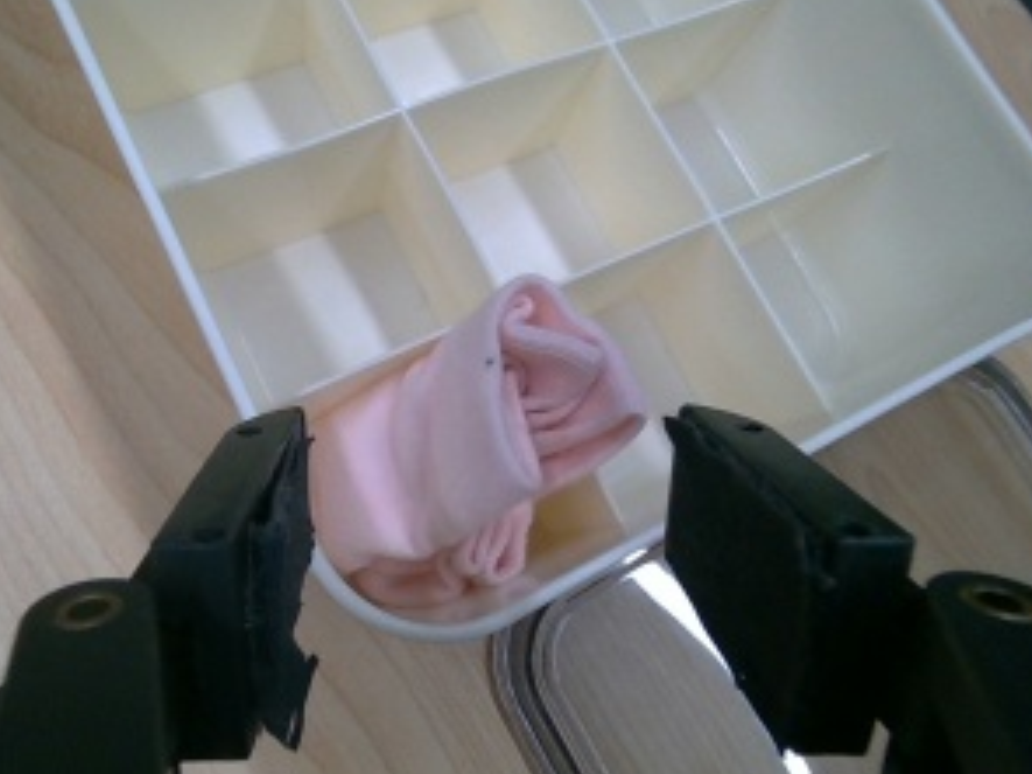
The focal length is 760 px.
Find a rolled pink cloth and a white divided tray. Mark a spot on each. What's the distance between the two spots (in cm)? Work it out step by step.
Rolled pink cloth: at (481, 439), depth ~ 15.4 cm
White divided tray: at (1030, 320), depth ~ 16.9 cm
Difference across the image ~ 12.7 cm
Depth difference = 16.9 - 15.4 = 1.5 cm
Straight-line distance = sqrt(difference across the image**2 + depth difference**2) = sqrt(12.7**2 + 1.5**2) = 12.8 cm
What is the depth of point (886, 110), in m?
0.208
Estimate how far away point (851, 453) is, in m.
0.240
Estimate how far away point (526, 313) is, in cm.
15.8
